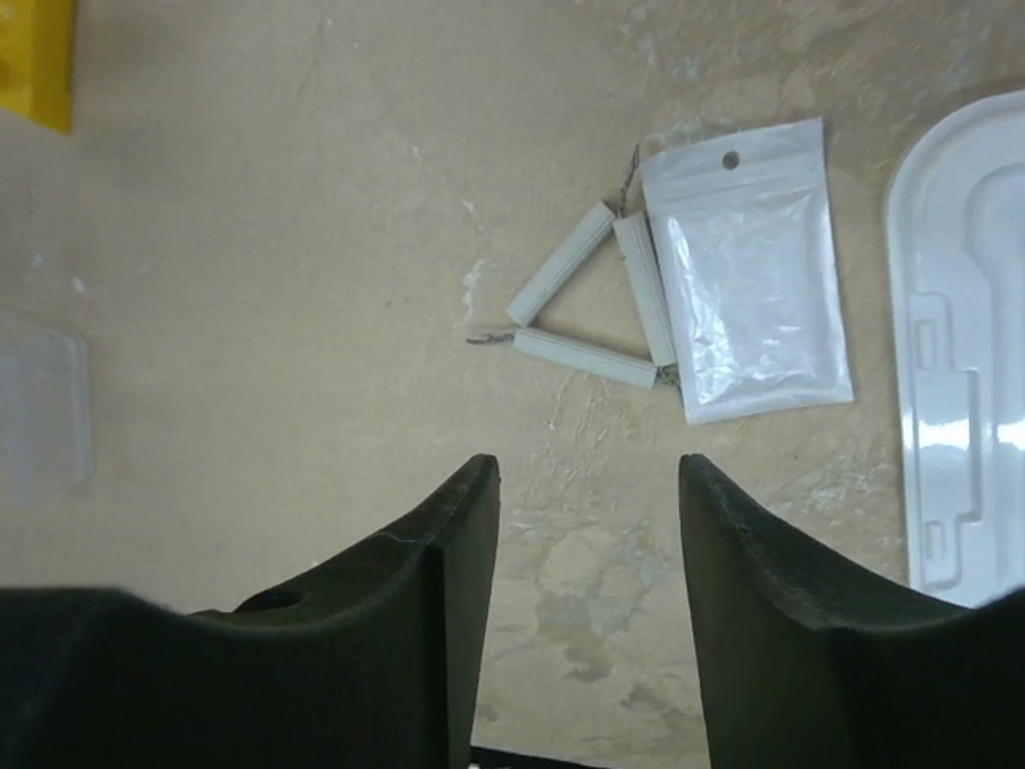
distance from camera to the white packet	23.1 centimeters
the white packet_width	5.7 centimeters
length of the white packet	9.6 centimeters
